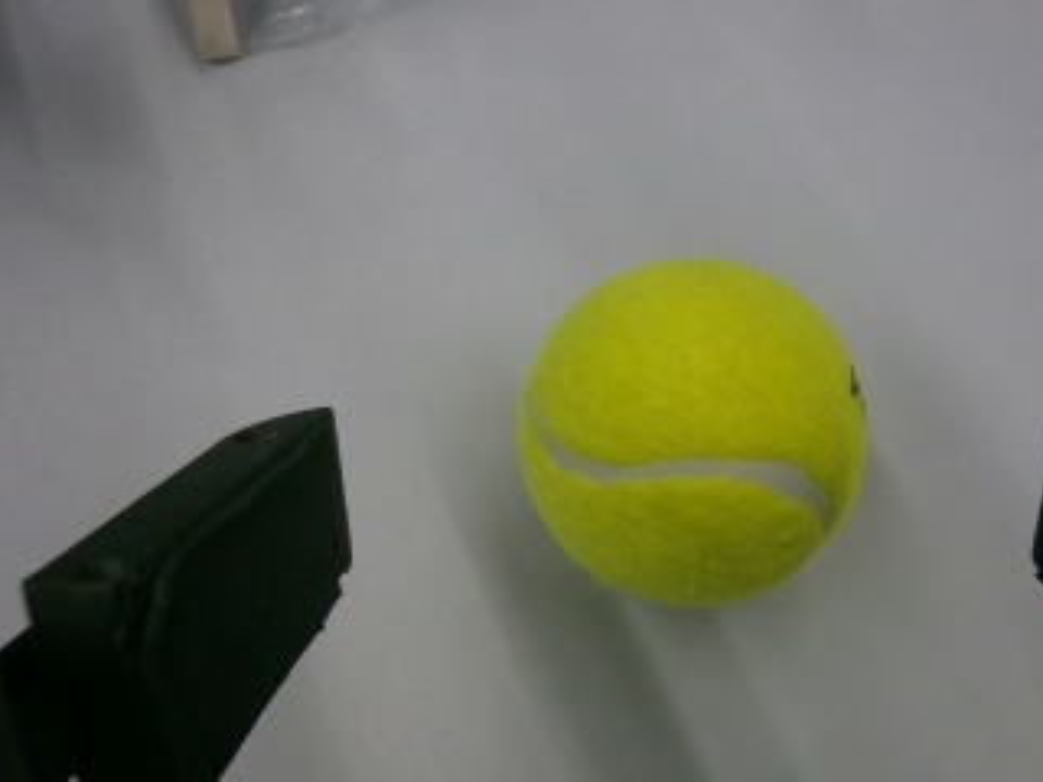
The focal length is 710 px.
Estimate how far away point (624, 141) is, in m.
0.209
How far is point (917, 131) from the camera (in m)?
0.215
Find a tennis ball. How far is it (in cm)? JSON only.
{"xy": [692, 405], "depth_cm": 10.8}
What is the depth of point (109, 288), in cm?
18.4
